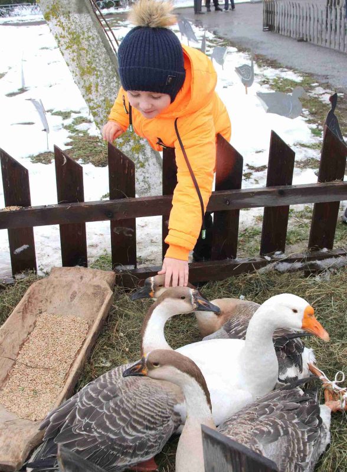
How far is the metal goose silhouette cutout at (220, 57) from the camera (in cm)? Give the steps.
Endpoints: (226, 47), (222, 67)
Real size ~ 31.7 cm
Size in pixels = sqrt((226 - 222)**2 + (67 - 47)**2) = 20 px
Focal length ~ 490 px
Distance from the camera = focal length * real size / size in pixels = 490 * 31.7 / 20 = 776.6 cm
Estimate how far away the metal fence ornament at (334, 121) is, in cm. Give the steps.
Endpoints: (335, 92), (343, 143)
Real size ~ 40.5 cm
Size in pixels = sqrt((343 - 335)**2 + (143 - 92)**2) = 52 px
Distance from the camera = focal length * real size / size in pixels = 490 * 40.5 / 52 = 381.6 cm
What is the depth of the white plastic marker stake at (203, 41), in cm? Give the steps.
Endpoints: (204, 30), (202, 52)
Real size ~ 35.4 cm
Size in pixels = sqrt((204 - 202)**2 + (52 - 30)**2) = 22 px
Distance from the camera = focal length * real size / size in pixels = 490 * 35.4 / 22 = 788.5 cm
